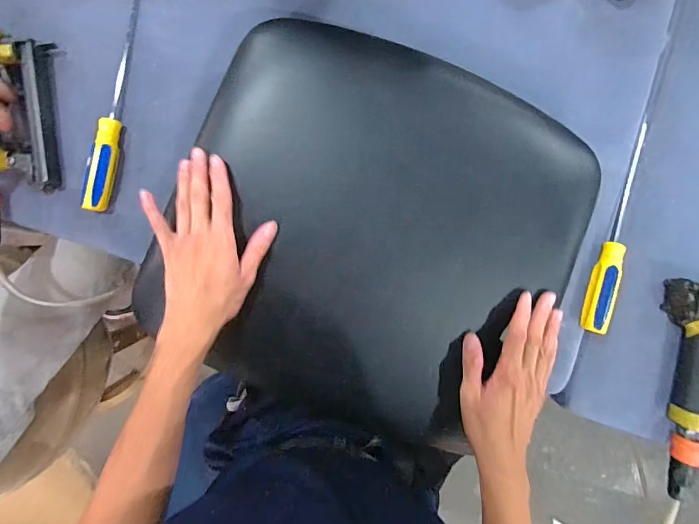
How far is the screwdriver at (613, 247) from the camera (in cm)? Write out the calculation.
Opposite edges: (644, 120), (591, 334)
True size across the line of sight ≈ 27.8 cm
Size in the image = √((644 − 591)² + (334 − 120)²) = 220 px
Focal length ≈ 370 px
Depth = focal length × true size ÷ size in the image = 370 × 27.8 ÷ 220 = 46.8 cm
